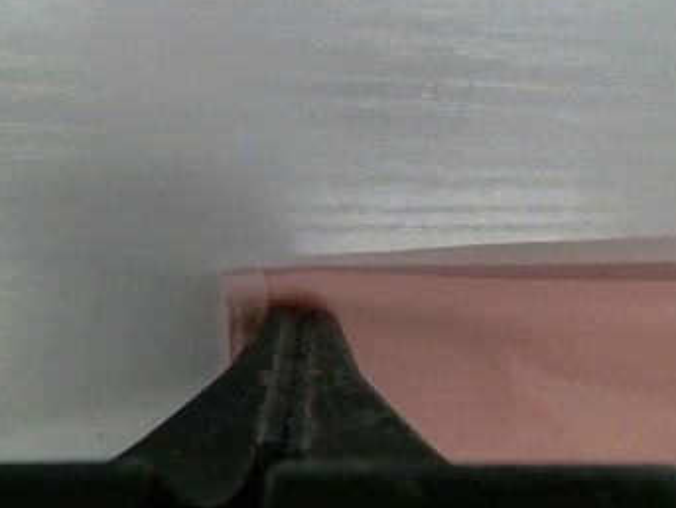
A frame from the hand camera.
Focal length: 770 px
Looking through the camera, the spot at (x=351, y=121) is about 13.6 centimeters away.
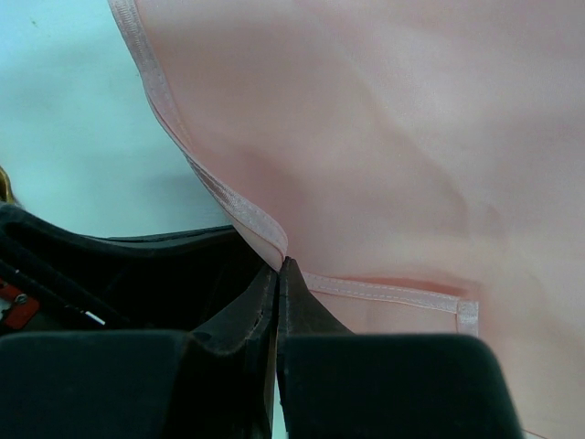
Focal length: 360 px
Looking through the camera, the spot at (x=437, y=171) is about 15.5 centimeters away.
